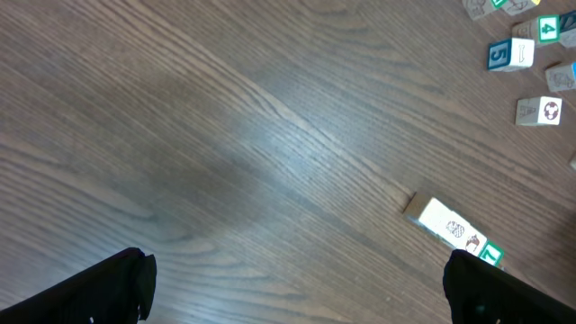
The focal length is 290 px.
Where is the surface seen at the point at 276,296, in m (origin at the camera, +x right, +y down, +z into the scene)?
(-0.014, 0.144, 0.314)

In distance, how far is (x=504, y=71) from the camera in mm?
352

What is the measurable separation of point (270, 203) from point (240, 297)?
0.104 meters

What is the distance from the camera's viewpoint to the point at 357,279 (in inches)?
13.13

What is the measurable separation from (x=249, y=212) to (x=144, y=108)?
143 mm

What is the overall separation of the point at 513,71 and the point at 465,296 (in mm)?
390

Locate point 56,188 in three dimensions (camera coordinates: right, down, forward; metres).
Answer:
(-0.212, 0.023, 0.262)

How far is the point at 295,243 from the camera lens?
314 millimetres

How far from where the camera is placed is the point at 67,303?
0.220 feet

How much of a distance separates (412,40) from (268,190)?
0.232m

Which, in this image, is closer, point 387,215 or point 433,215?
point 433,215

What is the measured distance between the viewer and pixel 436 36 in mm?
333

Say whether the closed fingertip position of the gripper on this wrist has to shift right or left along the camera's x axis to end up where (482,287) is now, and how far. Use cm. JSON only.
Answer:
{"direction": "right", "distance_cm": 4.9}

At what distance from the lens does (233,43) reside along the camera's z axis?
0.941 feet

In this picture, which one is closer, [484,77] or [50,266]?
[50,266]

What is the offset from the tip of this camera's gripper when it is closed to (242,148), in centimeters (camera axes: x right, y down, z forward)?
(-4.6, -4.9, 20.0)

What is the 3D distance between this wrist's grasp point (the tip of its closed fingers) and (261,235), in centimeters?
21.7

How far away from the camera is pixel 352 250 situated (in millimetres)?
329

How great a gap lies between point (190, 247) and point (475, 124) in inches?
14.01

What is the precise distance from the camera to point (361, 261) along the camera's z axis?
0.333 m

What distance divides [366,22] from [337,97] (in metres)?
0.089

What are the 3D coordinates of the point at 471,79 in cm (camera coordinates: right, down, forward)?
(21.7, -9.9, 34.6)

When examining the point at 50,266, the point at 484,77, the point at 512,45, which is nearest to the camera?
the point at 50,266

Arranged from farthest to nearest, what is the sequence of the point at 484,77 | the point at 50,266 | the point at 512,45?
the point at 484,77
the point at 512,45
the point at 50,266

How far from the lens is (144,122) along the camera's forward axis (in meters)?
0.274

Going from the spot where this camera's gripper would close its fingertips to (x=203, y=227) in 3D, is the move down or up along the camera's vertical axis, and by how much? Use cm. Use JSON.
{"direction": "down", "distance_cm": 3.1}
